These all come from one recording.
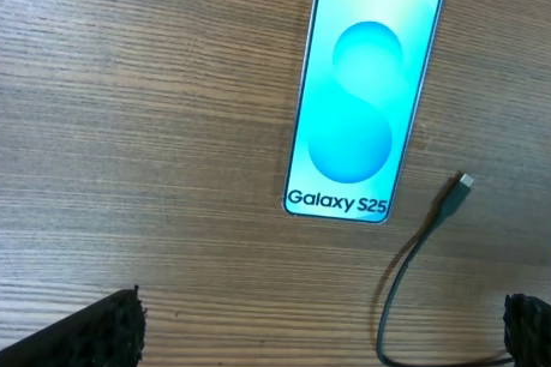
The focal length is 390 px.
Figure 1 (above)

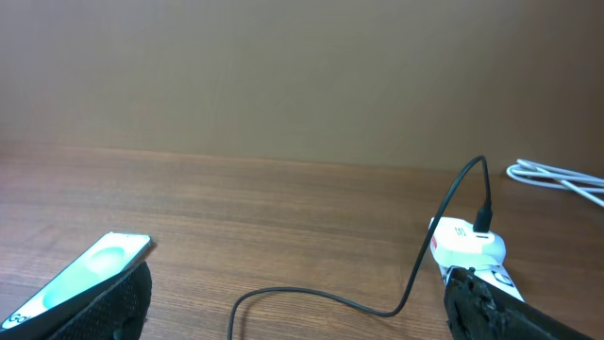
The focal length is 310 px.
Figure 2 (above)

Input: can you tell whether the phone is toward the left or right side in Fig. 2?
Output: left
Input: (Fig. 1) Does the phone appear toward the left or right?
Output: right
